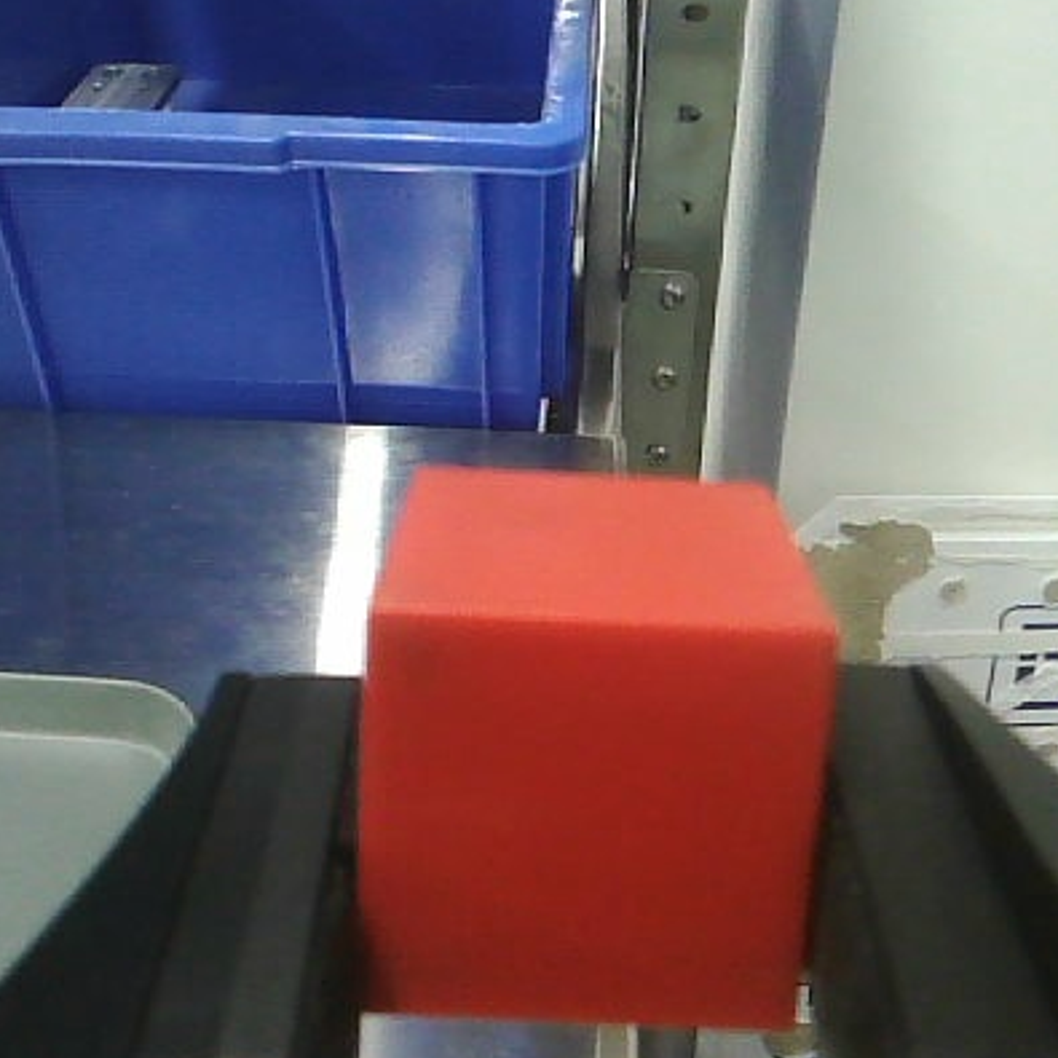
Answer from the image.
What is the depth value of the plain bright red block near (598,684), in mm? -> Around 89 millimeters.
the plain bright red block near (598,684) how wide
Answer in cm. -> Around 3.3 centimeters.
